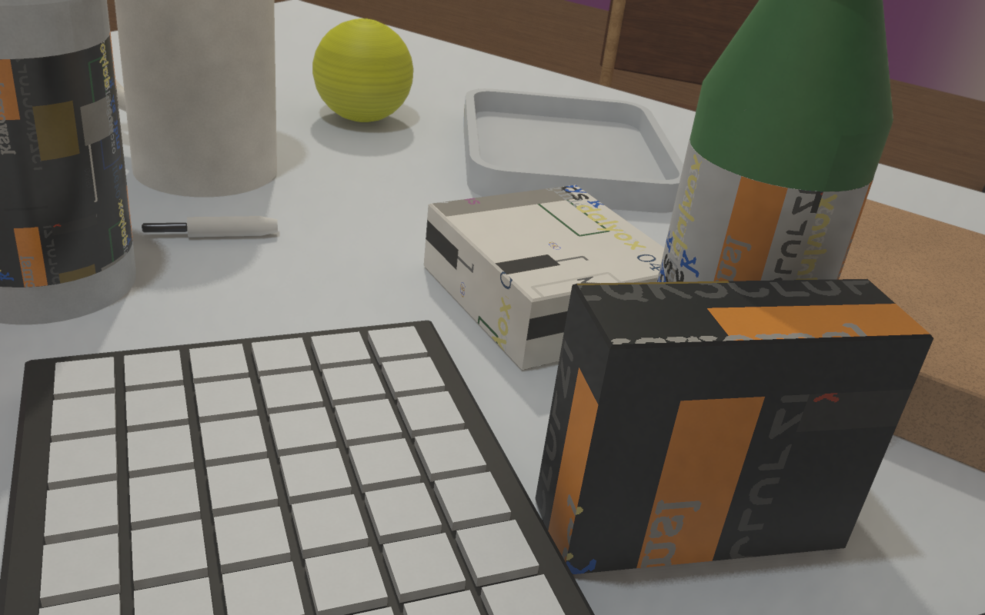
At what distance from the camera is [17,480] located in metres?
0.23

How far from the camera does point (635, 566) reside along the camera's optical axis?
0.803 feet

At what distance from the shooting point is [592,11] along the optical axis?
4986 millimetres

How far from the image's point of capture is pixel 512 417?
29.8 centimetres

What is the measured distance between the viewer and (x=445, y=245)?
0.36 metres

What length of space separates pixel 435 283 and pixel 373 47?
0.18 meters

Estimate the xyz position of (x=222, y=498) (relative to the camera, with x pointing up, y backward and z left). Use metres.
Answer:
(-0.048, -0.229, 0.068)

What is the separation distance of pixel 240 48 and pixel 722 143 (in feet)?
0.78

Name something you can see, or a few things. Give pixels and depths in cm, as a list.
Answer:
- box [532,261]: 33.1 cm
- ball [362,70]: 48.6 cm

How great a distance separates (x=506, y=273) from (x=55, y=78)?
0.16m

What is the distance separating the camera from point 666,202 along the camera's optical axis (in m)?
0.45

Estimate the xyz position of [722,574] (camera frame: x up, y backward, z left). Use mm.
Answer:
(-73, -248, -63)

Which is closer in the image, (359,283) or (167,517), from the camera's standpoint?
(167,517)

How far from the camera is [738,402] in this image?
221 millimetres

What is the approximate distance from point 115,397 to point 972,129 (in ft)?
13.75

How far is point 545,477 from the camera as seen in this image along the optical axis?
25.3 centimetres

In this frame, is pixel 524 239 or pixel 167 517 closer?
pixel 167 517

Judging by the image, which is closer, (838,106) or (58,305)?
(838,106)
